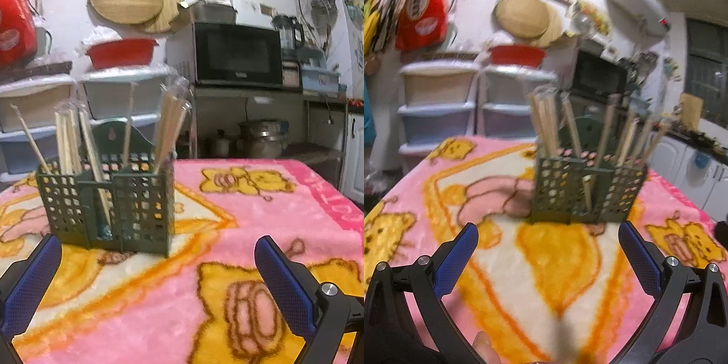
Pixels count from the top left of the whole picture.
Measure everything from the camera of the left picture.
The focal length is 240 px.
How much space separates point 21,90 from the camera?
2.111 feet

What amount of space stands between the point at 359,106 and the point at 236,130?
880 millimetres

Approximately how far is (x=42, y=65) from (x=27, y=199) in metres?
0.548

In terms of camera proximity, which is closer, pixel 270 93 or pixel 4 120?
pixel 4 120

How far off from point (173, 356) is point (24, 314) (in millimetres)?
141

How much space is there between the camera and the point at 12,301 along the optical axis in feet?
0.188

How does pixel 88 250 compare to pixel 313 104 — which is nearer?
pixel 88 250

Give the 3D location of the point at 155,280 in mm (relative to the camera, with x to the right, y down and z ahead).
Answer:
(-27, 108, 248)

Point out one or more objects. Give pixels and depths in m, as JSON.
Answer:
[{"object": "dozen chopsticks", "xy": [70, 142], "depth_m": 0.328}]

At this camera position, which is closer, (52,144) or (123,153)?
(123,153)

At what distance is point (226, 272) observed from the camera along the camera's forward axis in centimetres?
25.6

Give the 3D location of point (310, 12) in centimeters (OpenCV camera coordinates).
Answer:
(109.6, -133.8, 137.4)

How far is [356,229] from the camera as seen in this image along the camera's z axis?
297 millimetres

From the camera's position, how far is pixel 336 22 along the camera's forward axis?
51.02 inches

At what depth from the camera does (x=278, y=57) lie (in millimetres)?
868

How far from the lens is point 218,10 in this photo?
0.801m

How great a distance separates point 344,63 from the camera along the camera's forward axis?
4.568 feet

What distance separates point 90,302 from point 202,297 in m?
0.114
